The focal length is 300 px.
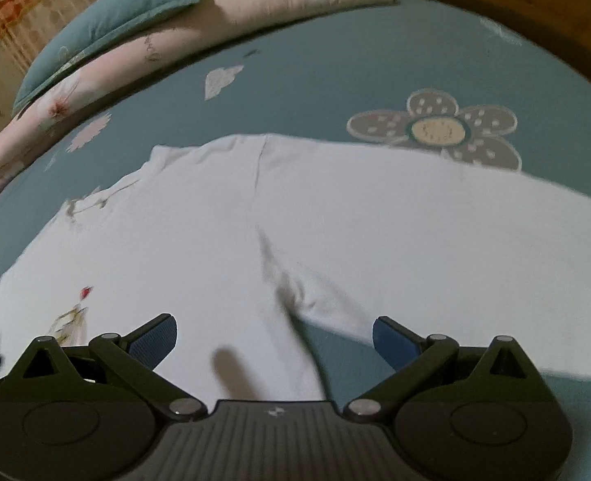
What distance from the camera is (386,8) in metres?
0.512

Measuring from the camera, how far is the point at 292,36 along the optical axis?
504 millimetres

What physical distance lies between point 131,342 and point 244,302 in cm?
9.6

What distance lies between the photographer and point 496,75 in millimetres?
266

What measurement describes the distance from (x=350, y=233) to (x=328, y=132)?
0.130 m

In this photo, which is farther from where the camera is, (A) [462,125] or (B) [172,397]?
(A) [462,125]

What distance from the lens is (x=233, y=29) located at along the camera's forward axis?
1.861 feet

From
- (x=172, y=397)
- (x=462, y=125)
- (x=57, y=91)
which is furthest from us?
(x=57, y=91)

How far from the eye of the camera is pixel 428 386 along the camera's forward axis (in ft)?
0.227

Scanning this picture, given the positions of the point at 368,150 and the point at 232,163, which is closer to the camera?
the point at 368,150

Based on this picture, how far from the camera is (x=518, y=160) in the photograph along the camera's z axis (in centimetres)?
18.9

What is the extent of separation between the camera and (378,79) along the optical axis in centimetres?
31.7

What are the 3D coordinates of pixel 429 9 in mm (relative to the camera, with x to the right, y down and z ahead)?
(295, -492, 463)

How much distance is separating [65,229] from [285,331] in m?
0.351

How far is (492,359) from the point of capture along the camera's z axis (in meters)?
0.069

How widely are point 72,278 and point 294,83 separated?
14.01 inches

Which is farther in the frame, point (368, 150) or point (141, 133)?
point (141, 133)

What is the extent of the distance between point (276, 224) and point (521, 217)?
171mm

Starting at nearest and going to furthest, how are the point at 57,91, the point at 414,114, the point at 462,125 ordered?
the point at 462,125, the point at 414,114, the point at 57,91

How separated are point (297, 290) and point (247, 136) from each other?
0.188 m

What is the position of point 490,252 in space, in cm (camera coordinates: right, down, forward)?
(11.6, 0.6, 15.3)

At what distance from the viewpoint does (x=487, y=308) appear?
0.449 ft

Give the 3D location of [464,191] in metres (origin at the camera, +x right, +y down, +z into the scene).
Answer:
(0.116, -0.034, 0.184)
